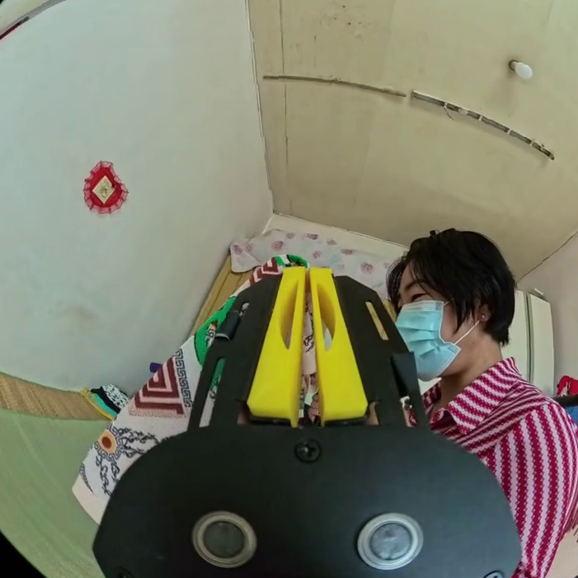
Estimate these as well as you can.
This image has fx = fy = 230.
* **front-most of point (x=379, y=227), point (x=398, y=155):** point (x=398, y=155)
* **front-most of point (x=425, y=115), point (x=349, y=157):** point (x=425, y=115)
* **front-most of point (x=369, y=162), point (x=304, y=79):** point (x=304, y=79)
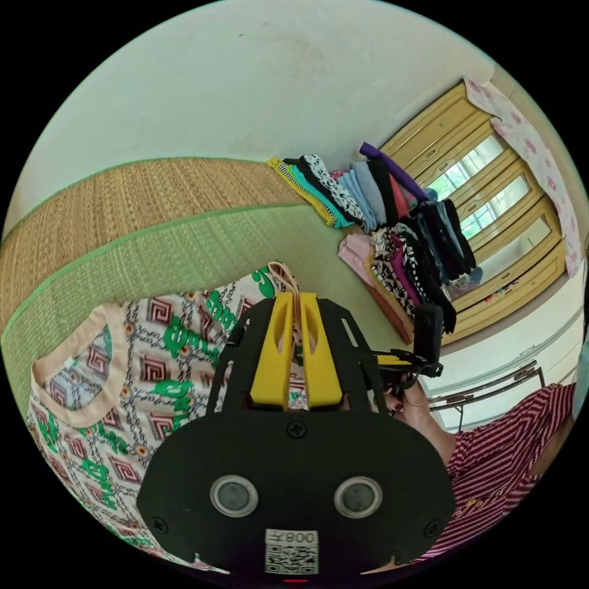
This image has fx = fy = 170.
* **front-most of point (x=240, y=213), point (x=439, y=214):** point (x=240, y=213)
* **front-most of point (x=399, y=229), point (x=394, y=157):** point (x=399, y=229)
* **front-most of point (x=392, y=195), point (x=329, y=282):** point (x=329, y=282)
